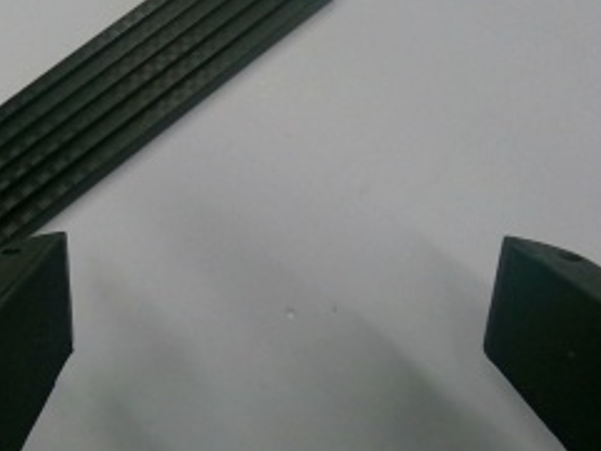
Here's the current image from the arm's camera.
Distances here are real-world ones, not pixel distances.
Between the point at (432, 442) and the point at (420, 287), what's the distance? About 0.034 m.
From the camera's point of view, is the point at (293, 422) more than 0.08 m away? Yes.
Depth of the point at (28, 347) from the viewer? About 0.072 m.
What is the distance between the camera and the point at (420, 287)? About 0.131 m.
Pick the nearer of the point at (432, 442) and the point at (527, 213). The point at (432, 442).
